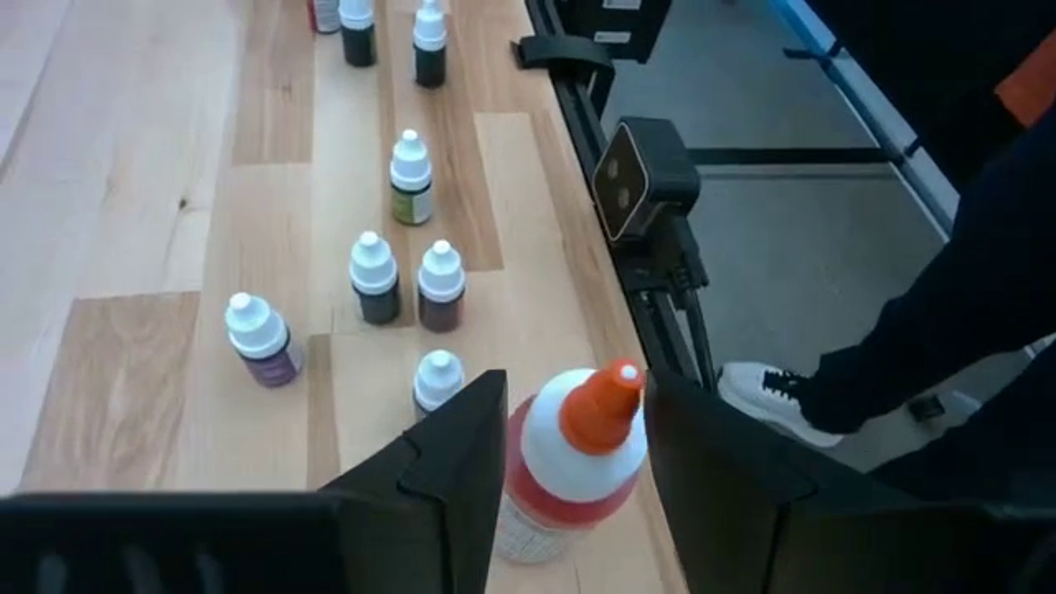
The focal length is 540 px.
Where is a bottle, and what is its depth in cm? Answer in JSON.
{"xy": [258, 330], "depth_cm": 17.7}
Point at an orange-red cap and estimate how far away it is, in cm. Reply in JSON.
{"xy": [599, 406], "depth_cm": 10.2}
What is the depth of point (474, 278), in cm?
24.9
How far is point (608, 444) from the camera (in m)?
0.11
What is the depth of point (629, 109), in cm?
172.6
